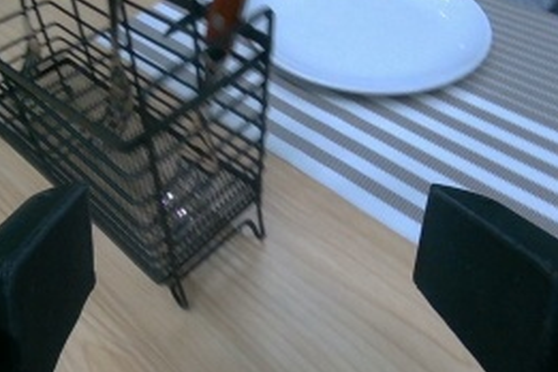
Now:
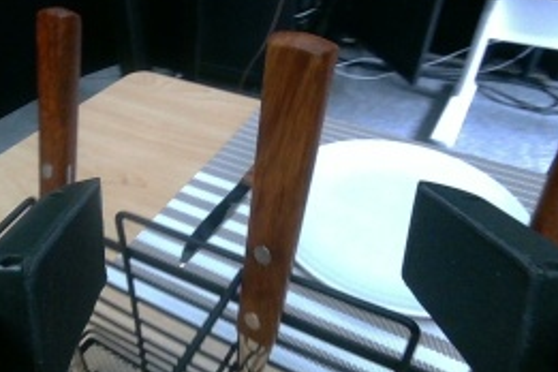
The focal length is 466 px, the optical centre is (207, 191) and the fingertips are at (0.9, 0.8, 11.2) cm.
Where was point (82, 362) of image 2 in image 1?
[56, 73]
